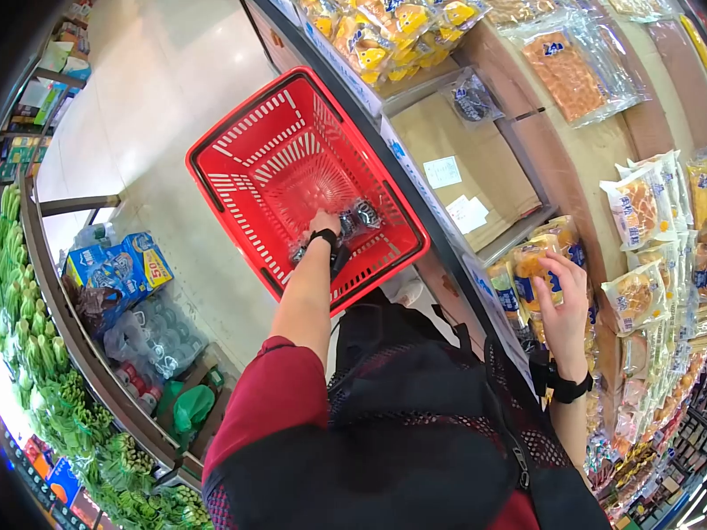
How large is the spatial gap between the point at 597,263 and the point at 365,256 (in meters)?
0.527

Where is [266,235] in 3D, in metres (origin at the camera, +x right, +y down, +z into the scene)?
(-0.208, -0.070, 0.620)

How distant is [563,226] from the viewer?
35.9 cm

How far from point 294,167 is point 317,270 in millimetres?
443

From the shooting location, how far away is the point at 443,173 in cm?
45.2

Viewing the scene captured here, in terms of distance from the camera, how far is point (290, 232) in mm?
747

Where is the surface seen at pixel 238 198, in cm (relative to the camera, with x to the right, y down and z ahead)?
(-27.4, -15.8, 59.1)

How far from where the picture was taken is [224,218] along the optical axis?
503 millimetres

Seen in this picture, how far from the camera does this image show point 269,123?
56.6 centimetres

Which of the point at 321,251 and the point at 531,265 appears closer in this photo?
the point at 531,265

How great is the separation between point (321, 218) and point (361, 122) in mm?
221

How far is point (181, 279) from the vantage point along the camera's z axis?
1.307 meters

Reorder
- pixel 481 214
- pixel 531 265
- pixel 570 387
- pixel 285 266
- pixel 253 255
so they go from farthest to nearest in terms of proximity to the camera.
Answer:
pixel 285 266
pixel 253 255
pixel 481 214
pixel 531 265
pixel 570 387

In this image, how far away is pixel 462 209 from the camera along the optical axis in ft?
1.485

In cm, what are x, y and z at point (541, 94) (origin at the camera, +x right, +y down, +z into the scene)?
(24.5, -23.9, 24.8)

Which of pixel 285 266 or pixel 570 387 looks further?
pixel 285 266

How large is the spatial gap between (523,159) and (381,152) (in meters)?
0.272

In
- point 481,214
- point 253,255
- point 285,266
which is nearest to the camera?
point 481,214

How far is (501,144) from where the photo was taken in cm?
42.2

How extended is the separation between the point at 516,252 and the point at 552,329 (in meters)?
0.166

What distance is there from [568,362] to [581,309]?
6.7 centimetres

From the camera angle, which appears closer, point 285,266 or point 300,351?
point 300,351

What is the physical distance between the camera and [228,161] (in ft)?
1.985
